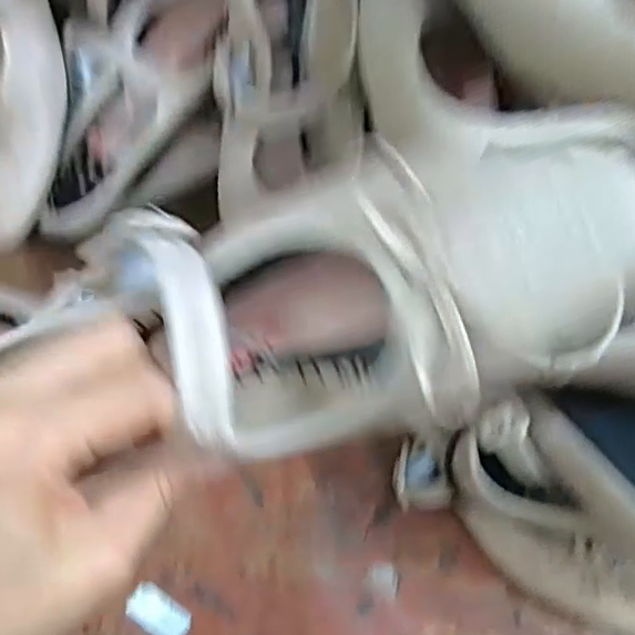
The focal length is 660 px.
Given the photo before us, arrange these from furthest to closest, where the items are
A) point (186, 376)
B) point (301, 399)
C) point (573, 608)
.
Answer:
1. point (573, 608)
2. point (301, 399)
3. point (186, 376)

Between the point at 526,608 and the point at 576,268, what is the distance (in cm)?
28.9

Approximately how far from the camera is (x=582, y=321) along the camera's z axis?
8.44 inches

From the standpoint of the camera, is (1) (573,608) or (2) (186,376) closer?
(2) (186,376)

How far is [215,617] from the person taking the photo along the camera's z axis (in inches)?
15.32

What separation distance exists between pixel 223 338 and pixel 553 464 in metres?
0.25

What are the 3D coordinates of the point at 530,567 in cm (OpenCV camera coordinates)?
(12.6, 15.4, 40.0)

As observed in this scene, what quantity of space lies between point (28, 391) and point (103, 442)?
25 millimetres

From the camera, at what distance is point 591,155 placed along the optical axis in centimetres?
23.1

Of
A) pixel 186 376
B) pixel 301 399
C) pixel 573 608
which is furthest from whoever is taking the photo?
pixel 573 608

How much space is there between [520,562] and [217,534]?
0.18 metres

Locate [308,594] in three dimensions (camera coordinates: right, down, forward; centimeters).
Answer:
(-0.5, 17.9, 40.1)

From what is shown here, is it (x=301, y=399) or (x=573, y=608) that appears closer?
(x=301, y=399)

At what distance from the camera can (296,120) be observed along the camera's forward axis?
45.1 centimetres

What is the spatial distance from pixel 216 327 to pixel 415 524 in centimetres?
28.3

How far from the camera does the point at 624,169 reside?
225 millimetres

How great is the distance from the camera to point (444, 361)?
0.21 m

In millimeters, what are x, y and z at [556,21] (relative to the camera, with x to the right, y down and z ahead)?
(87, -106, 317)

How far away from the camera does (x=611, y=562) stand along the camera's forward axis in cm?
38.0

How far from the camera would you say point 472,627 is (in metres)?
0.41

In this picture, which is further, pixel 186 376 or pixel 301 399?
pixel 301 399

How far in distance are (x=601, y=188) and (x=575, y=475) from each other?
0.641ft

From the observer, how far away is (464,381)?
204mm
